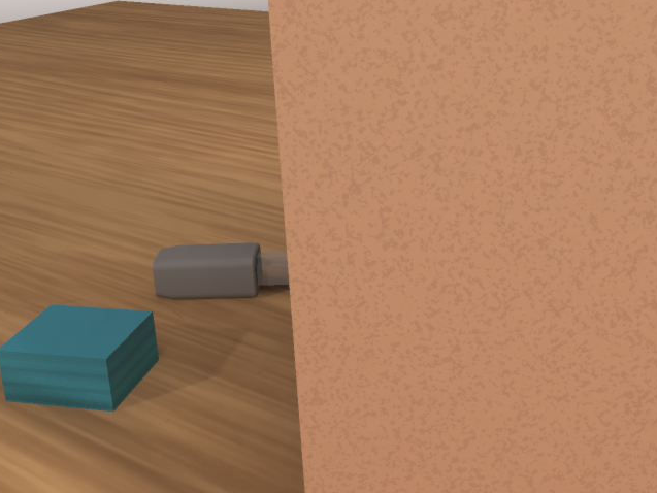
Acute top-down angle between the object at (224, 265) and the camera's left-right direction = 3°
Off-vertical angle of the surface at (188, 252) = 90°
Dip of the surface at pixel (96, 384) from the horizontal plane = 90°
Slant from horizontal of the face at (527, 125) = 90°
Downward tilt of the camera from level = 21°
